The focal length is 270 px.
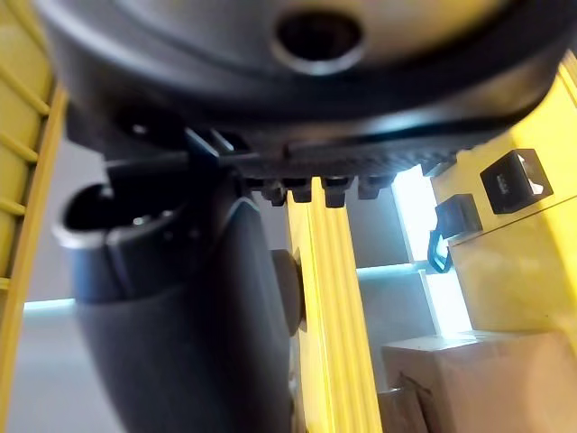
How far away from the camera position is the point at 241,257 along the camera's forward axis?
64mm

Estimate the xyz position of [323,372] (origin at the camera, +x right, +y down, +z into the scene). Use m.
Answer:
(0.029, 0.148, 0.268)

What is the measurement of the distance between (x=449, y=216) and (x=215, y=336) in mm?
861

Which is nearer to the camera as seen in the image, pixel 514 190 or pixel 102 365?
pixel 102 365

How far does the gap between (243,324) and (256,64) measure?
0.053 metres

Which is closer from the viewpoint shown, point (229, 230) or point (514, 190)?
point (229, 230)

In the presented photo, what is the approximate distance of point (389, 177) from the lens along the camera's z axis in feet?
0.339

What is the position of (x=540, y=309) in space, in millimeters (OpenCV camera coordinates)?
(546, 194, 595)

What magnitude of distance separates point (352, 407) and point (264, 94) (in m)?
0.294

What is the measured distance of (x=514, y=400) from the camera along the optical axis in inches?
18.90

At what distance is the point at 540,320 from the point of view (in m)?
0.591

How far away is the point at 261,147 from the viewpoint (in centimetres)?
6.1

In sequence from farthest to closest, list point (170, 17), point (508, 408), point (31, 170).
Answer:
point (31, 170)
point (508, 408)
point (170, 17)

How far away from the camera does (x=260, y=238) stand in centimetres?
7.6

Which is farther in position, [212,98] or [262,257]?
[262,257]

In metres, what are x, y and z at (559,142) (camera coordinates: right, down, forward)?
(0.534, -0.160, 0.535)

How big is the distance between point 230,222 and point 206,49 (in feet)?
0.111

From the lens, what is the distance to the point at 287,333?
3.69 inches

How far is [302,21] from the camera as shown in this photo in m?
0.045

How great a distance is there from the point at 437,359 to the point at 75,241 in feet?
1.942

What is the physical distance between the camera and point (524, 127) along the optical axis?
603mm

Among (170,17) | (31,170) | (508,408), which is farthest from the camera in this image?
(31,170)

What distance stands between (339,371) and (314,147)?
264 millimetres
